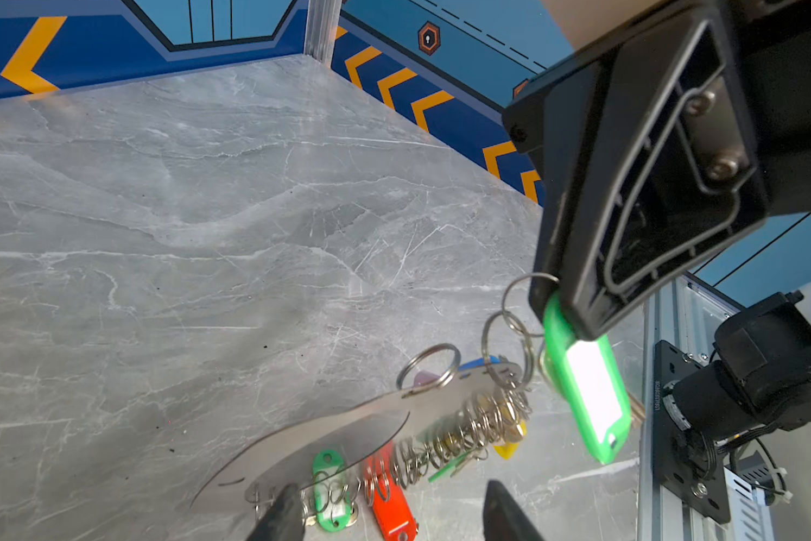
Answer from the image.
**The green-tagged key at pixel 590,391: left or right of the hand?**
right

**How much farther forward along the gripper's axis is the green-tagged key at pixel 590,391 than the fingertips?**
15 mm

